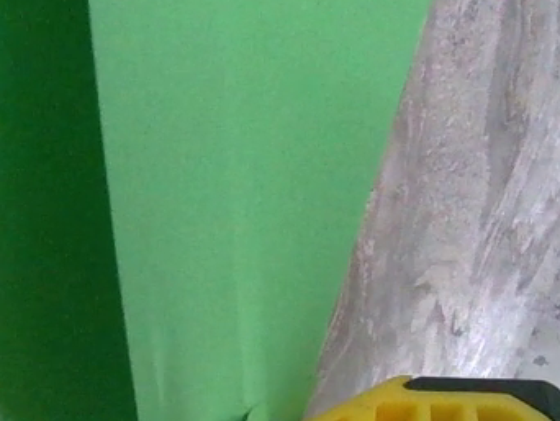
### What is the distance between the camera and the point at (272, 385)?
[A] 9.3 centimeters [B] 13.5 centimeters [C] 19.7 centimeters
B

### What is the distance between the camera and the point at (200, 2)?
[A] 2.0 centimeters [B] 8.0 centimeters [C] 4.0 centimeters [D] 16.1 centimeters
B

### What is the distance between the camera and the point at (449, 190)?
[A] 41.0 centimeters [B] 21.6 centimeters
B

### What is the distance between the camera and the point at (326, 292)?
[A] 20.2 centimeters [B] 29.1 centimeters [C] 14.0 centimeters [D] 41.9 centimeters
C

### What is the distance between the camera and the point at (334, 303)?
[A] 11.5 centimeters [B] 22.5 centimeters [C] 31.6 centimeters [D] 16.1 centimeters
D

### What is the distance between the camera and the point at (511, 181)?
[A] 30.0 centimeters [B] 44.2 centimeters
A

